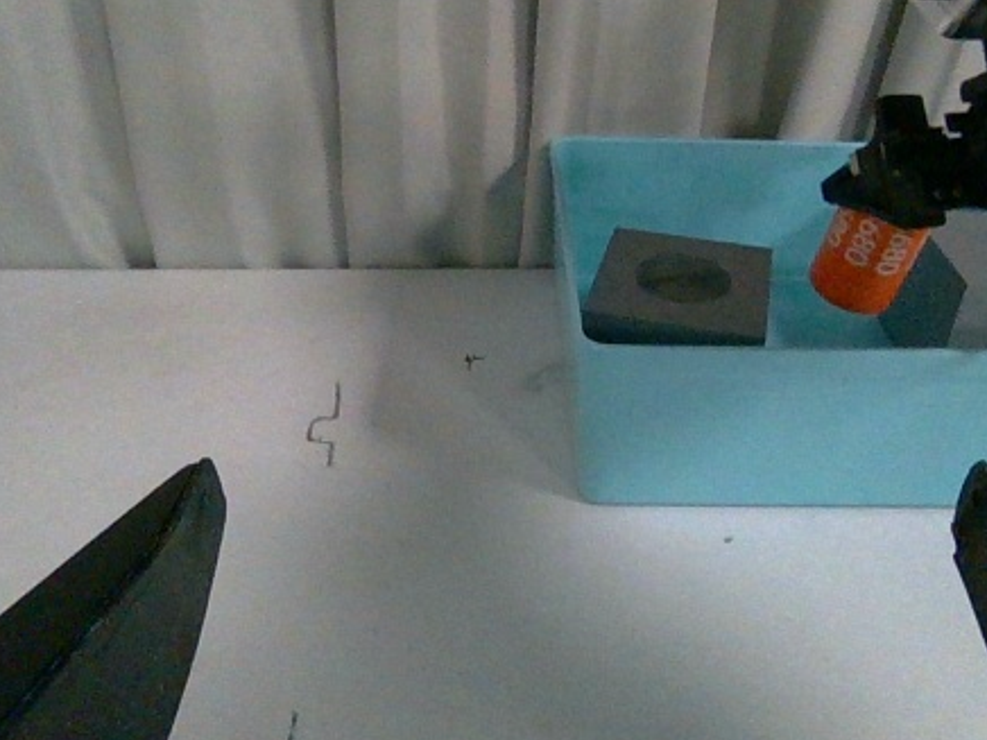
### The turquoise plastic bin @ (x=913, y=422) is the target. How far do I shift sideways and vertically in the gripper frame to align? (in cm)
Right 18.8 centimeters and down 19.4 centimeters

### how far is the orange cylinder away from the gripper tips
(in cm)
Approx. 36.5 centimeters

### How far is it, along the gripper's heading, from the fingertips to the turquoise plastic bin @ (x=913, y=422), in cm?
Approx. 25.0 centimeters

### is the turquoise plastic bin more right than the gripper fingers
Yes

